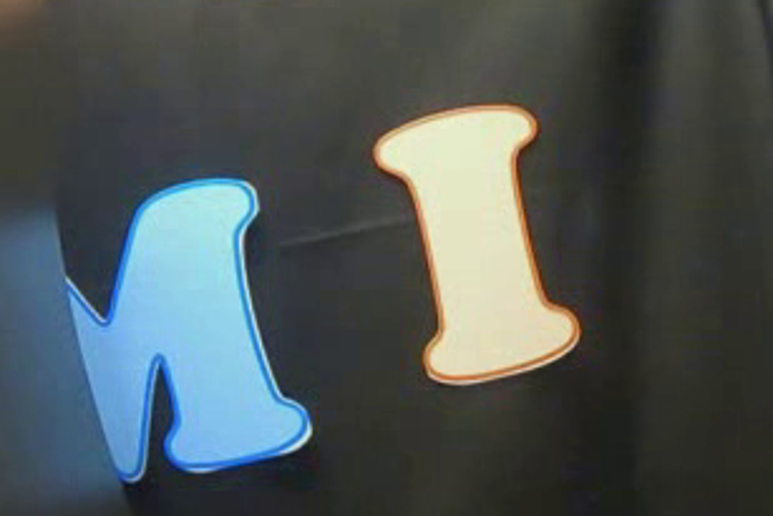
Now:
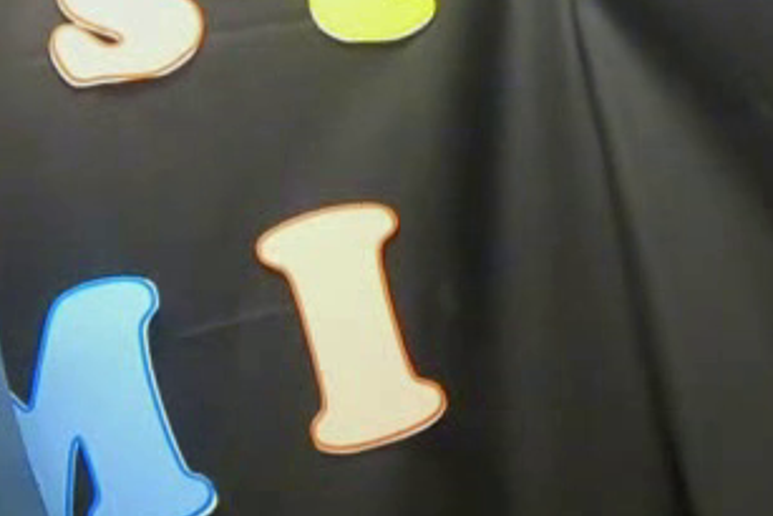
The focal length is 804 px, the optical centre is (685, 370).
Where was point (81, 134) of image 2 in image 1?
[181, 26]
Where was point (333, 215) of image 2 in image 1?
[464, 118]
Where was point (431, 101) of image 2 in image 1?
[580, 1]
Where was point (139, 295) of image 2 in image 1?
[237, 200]
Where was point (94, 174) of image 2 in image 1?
[193, 69]
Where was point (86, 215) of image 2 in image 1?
[183, 112]
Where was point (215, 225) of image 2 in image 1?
[329, 125]
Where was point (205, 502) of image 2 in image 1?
[297, 431]
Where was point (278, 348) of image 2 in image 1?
[392, 263]
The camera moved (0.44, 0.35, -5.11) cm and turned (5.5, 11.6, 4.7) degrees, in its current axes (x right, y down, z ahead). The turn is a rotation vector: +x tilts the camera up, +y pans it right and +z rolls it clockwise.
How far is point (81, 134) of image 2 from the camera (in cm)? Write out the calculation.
Same point in image 1: (181, 26)
Lens distortion: too large to triangulate
Depth by eye ≈ 26.4 cm
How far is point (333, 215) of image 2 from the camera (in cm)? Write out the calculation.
Same point in image 1: (464, 118)
Lens distortion: too large to triangulate
Depth by eye ≈ 33.9 cm
